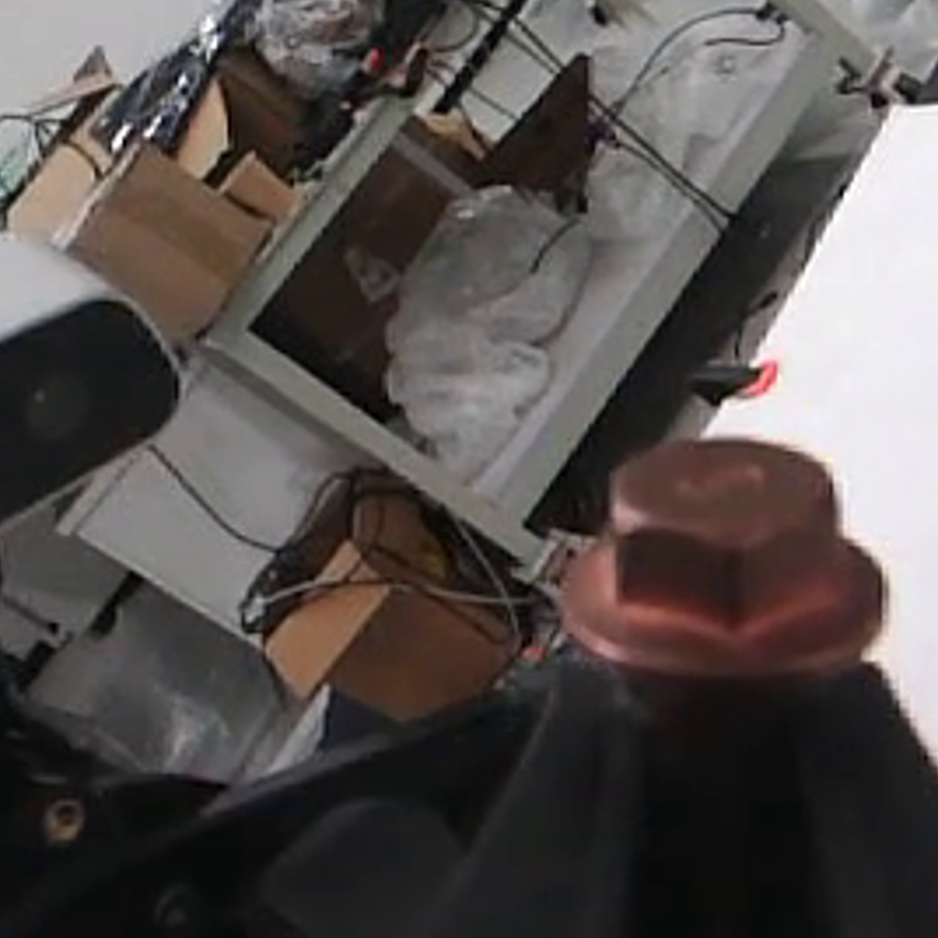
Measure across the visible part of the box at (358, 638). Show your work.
True size ≈ 28.1 cm
Edge pixels: (290, 688), (448, 572)
Size in the image = √((448 − 290)² + (688 − 572)²) = 196 px
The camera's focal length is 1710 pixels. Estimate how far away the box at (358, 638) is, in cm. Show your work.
Depth = focal length × true size ÷ size in the image = 1710 × 28.1 ÷ 196 = 245.2 cm
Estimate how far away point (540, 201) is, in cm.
300.6
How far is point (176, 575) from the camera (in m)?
2.75
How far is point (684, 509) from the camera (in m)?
0.10
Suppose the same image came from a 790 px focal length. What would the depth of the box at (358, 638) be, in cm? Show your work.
Depth = focal length × true size ÷ size in the image = 790 × 28.1 ÷ 196 = 113.3 cm
